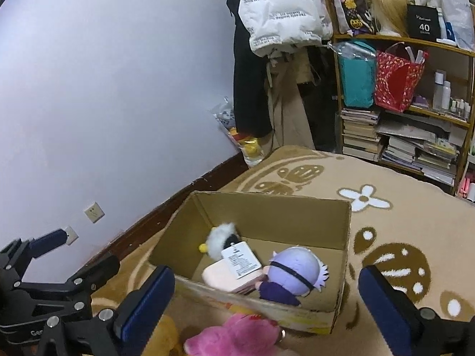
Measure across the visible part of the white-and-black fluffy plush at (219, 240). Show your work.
Real size: about 6.7 cm
Edges: (207, 253), (235, 224)
Size in the image = sqrt((235 - 207)^2 + (253 - 224)^2) = 40 px
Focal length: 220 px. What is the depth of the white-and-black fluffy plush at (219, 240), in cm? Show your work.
Distance = focal length * real size / size in the image = 220 * 6.7 / 40 = 36.9 cm
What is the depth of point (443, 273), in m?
0.256
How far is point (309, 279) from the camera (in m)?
0.272
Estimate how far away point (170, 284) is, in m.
0.097
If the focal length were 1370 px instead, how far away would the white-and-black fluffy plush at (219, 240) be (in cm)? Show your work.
Distance = focal length * real size / size in the image = 1370 * 6.7 / 40 = 229.5 cm
